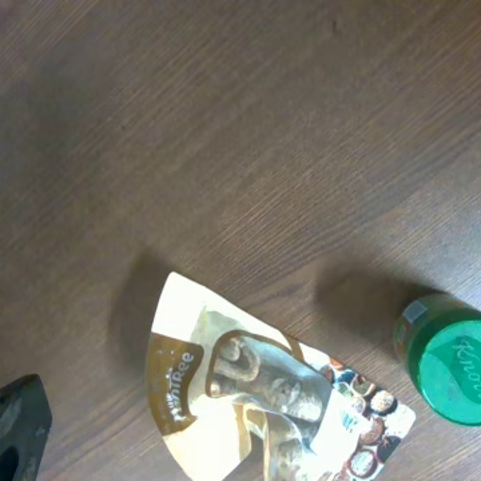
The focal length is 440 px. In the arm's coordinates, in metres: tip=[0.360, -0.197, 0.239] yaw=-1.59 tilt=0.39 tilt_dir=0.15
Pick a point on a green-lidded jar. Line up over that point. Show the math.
Green-lidded jar: pixel (461, 353)
Where the gripper would land: (301, 268)
Gap right in the picture ≈ 0.096 m
Gap up in the picture ≈ -0.040 m
Picture right, in the arm's axes = (cos(yaw), sin(yaw)) = (cos(-1.59), sin(-1.59)) = (-0.019, -1.000)
Picture up, in the arm's axes = (-sin(yaw), cos(yaw)) = (1.000, -0.019)
Move = gap right × picture right + gap up × picture up = 0.096 × (-0.019, -1.000) + (-0.040) × (1.000, -0.019) = (-0.042, -0.095) m
Target = tip + move = (0.360, -0.197) + (-0.042, -0.095) = (0.318, -0.292) m
Length of the move = √((-0.042)² + (-0.095)²) = 0.104 m
Lined up before the move (within 0.02 m)? 0.104 ≥ 0.02, so no
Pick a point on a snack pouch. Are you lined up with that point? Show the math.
Snack pouch: pixel (242, 382)
Where the gripper would land: (301, 268)
Gap right in the picture ≈ -0.041 m
Gap up in the picture ≈ -0.079 m
Picture right, in the arm's axes = (cos(yaw), sin(yaw)) = (cos(-1.59), sin(-1.59)) = (-0.019, -1.000)
Picture up, in the arm's axes = (-sin(yaw), cos(yaw)) = (1.000, -0.019)
Move = gap right × picture right + gap up × picture up = -0.041 × (-0.019, -1.000) + (-0.079) × (1.000, -0.019) = (-0.078, 0.043) m
Target = tip + move = (0.360, -0.197) + (-0.078, 0.043) = (0.282, -0.154) m
Length of the move = √((-0.078)² + 0.043²) = 0.089 m
Lined up (within 0.02 m)? 0.089 ≥ 0.02, so no
